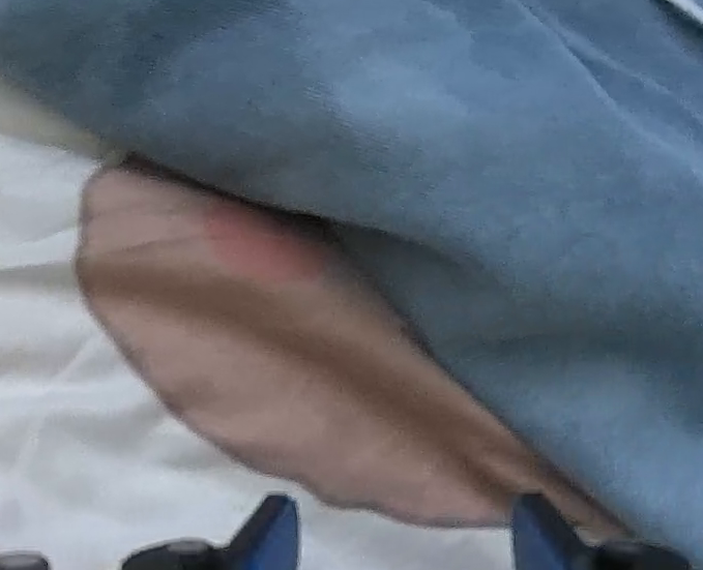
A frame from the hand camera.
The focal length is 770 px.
The 3D distance between pixel [212, 309] and pixel [332, 81] comes to 7.2 cm.
In camera coordinates, pixel [191, 499] has a depth of 19.9 cm.
The distance from the camera to pixel [339, 501] is 21.3 cm.
In this image, the depth of pixel [647, 447] is roughly 22.6 cm.
In this image, the depth of pixel [54, 9] is roughly 18.6 cm.
